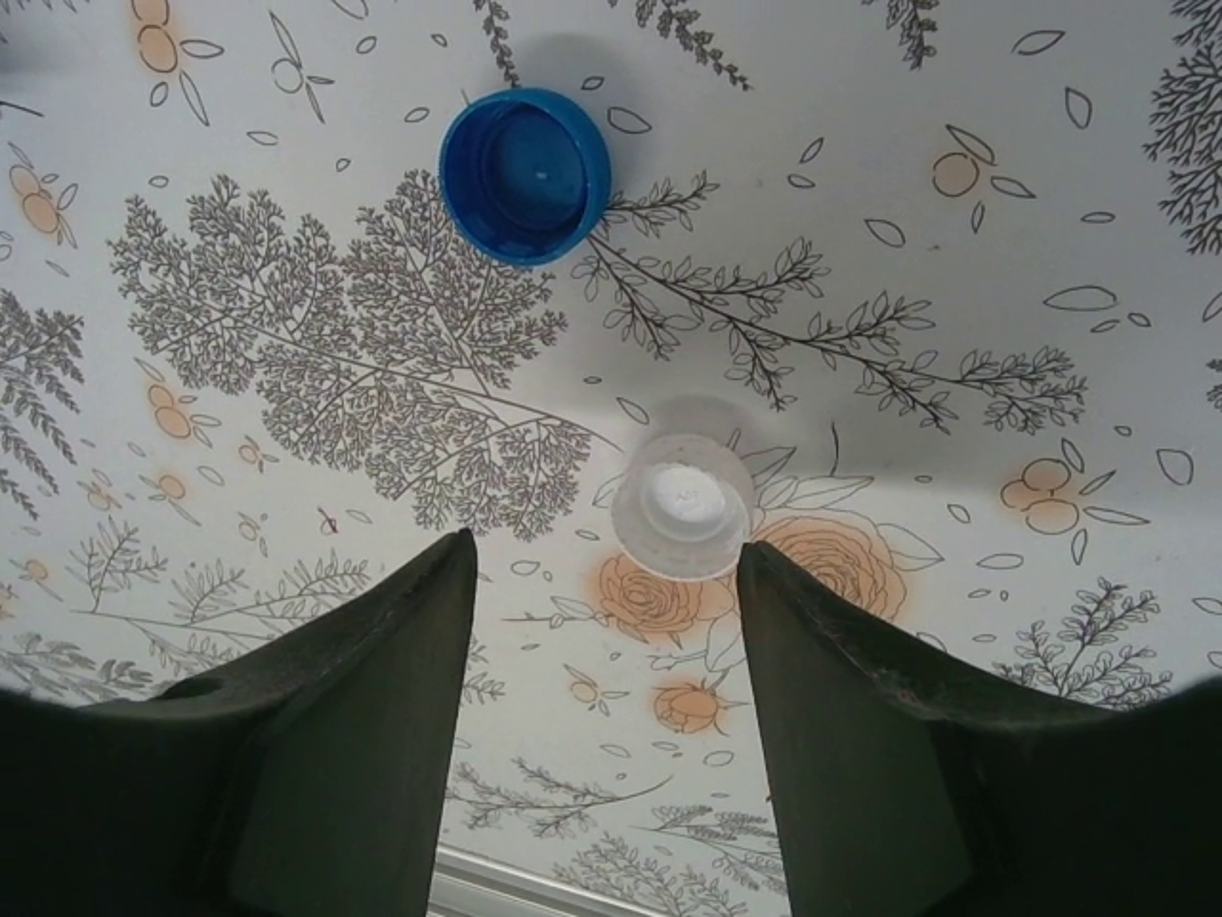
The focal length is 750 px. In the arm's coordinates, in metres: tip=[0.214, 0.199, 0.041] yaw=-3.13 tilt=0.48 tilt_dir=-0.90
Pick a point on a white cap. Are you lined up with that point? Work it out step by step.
White cap: pixel (684, 497)
Going straight down, the gripper lands at: (644, 485)
Offset right in the image ≈ 0.010 m
Offset up in the image ≈ -0.003 m
Image right, in the arm's axes = (cos(yaw), sin(yaw)) = (cos(-3.13), sin(-3.13)) = (-1.000, -0.012)
Image up, in the arm's axes = (-sin(yaw), cos(yaw)) = (0.012, -1.000)
Move = offset right × image right + offset up × image up = 0.010 × (-1.000, -0.012) + (-0.003) × (0.012, -1.000) = (-0.010, 0.003) m
Target = tip + move = (0.214, 0.199) + (-0.010, 0.003) = (0.204, 0.202) m
Length of the move = √((-0.010)² + 0.003²) = 0.010 m
Lined up (within 0.02 m)? 0.010 < 0.02, so yes
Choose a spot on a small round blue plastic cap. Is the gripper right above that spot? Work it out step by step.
Small round blue plastic cap: pixel (524, 170)
Going straight down, the gripper lands at: (644, 485)
Offset right in the image ≈ -0.026 m
Offset up in the image ≈ 0.066 m
Image right, in the arm's axes = (cos(yaw), sin(yaw)) = (cos(-3.13), sin(-3.13)) = (-1.000, -0.012)
Image up, in the arm's axes = (-sin(yaw), cos(yaw)) = (0.012, -1.000)
Move = offset right × image right + offset up × image up = -0.026 × (-1.000, -0.012) + 0.066 × (0.012, -1.000) = (0.027, -0.066) m
Target = tip + move = (0.214, 0.199) + (0.027, -0.066) = (0.241, 0.133) m
Length of the move = √(0.027² + (-0.066)²) = 0.071 m
Lined up (within 0.02 m)? 0.071 ≥ 0.02, so no
